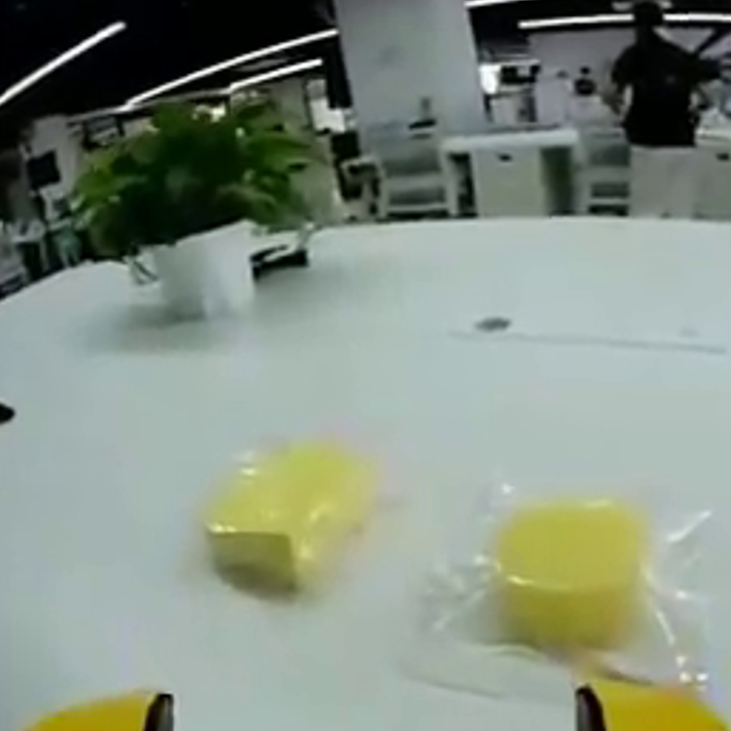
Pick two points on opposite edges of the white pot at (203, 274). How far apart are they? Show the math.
Real span: about 13.8 cm
Edge pixels: (162, 290), (250, 264)
Span in pixels = sqrt((250 - 162)^2 + (290 - 264)^2) = 92 px
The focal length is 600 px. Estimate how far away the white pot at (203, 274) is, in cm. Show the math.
Distance = focal length * real span / span in pixels = 600 * 13.8 / 92 = 90.0 cm
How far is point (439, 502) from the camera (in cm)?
39.3
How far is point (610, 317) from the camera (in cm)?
60.9
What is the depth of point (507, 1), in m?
4.774
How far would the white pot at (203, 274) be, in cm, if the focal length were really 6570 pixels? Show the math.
Distance = focal length * real span / span in pixels = 6570 * 13.8 / 92 = 985.5 cm
